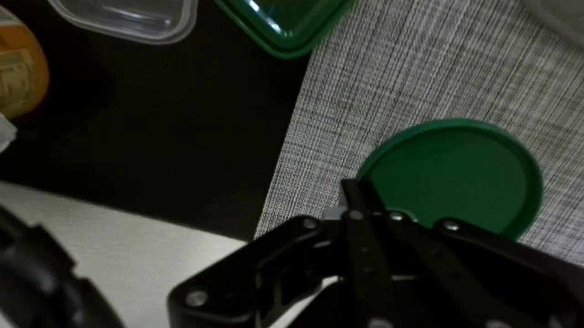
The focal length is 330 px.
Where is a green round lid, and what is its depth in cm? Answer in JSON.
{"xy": [451, 170], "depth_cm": 16.4}
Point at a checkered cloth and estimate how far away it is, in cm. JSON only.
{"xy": [420, 60], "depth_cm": 24.9}
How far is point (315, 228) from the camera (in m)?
0.118
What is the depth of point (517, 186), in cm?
16.8
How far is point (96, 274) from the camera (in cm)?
33.6
